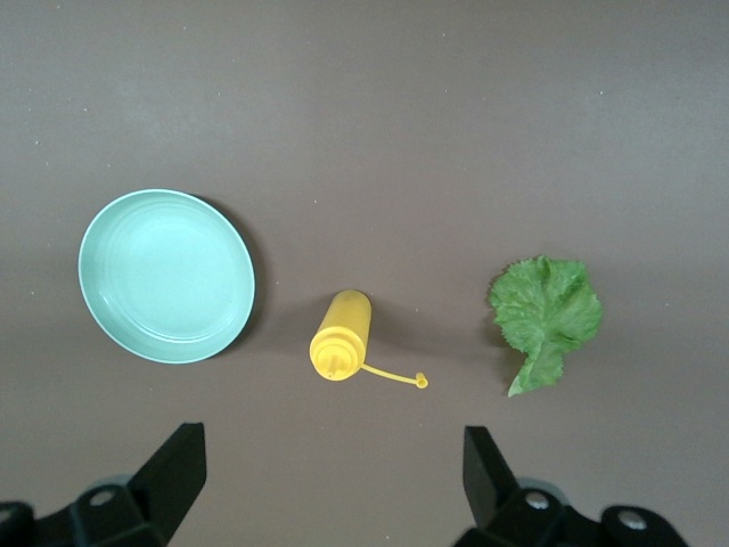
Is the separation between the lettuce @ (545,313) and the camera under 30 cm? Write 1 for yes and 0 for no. 0
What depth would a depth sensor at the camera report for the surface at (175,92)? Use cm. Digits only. 46.4
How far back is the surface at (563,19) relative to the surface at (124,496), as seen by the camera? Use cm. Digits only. 32.3
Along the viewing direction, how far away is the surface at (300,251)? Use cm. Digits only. 49.6
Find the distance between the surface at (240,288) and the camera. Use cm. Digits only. 49.7
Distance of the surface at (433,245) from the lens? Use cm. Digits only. 48.8
